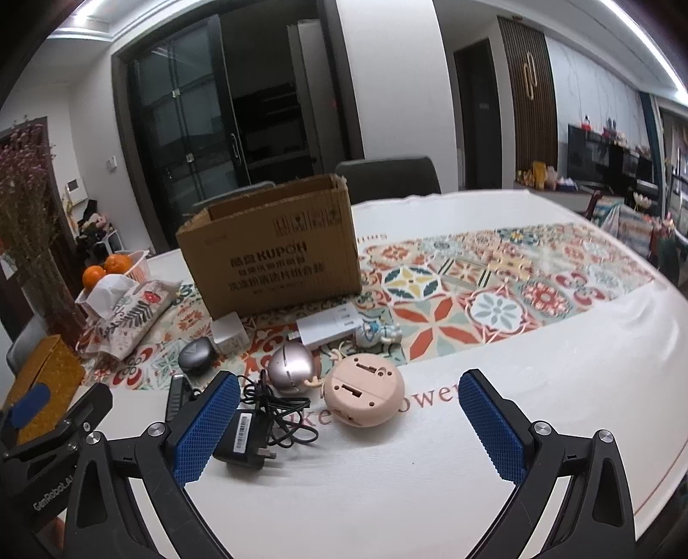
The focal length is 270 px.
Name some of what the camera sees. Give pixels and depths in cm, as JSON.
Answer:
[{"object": "white flat hub", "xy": [329, 329], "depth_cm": 30.5}, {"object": "black adapter", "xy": [243, 439], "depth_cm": 18.3}, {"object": "open cardboard box", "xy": [275, 254], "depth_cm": 32.2}]

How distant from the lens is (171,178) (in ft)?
4.57

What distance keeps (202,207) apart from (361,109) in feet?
3.40

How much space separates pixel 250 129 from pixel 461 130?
2776 millimetres

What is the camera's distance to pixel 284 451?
20.2cm

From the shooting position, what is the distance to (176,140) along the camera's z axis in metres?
1.25

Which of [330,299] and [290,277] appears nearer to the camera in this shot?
[290,277]

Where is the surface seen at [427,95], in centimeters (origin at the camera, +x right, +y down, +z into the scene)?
(46.4, -117.7, 117.2)

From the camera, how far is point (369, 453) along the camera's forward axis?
19.4cm

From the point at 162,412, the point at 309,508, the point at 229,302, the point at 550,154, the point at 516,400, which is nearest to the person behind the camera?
the point at 309,508

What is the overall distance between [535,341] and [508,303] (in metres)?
0.07

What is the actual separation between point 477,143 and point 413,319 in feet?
11.77

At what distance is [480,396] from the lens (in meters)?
0.09

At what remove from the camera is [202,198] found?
4.994ft

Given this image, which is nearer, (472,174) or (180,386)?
(180,386)

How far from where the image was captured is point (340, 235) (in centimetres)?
32.3

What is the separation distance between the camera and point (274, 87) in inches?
71.98

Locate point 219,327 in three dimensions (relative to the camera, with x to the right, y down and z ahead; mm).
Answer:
(-175, 43, 328)
